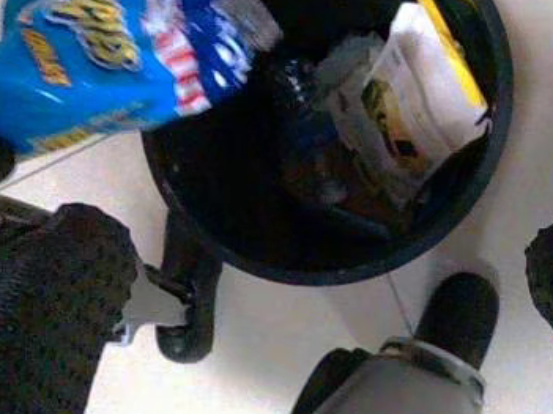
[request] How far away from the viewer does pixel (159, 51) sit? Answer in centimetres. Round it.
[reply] about 21 centimetres
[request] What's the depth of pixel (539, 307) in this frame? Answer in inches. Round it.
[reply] about 4 inches
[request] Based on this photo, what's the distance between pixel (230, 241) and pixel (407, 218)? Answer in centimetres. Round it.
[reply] about 20 centimetres
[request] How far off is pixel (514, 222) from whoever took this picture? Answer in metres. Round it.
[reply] about 0.60 metres
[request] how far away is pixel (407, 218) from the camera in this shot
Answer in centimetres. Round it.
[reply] about 62 centimetres
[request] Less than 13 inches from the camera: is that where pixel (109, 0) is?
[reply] yes
